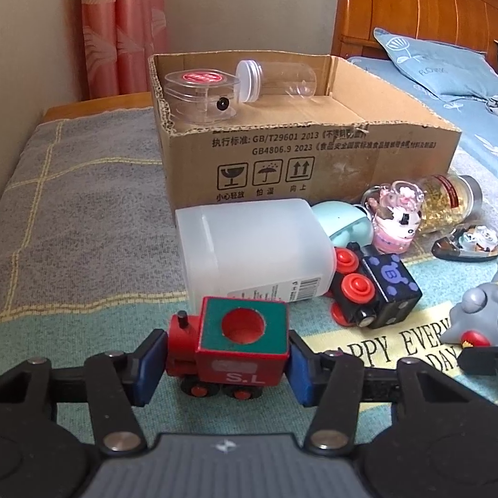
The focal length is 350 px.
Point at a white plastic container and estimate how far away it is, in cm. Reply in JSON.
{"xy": [251, 249], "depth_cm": 18.8}
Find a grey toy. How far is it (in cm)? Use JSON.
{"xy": [488, 317], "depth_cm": 16.4}
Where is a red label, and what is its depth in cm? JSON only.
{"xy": [204, 75], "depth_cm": 35.4}
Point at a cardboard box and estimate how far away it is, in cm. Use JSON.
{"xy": [362, 133], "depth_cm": 22.6}
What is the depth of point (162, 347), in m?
0.13
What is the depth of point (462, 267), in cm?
23.8
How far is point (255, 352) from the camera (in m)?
0.12
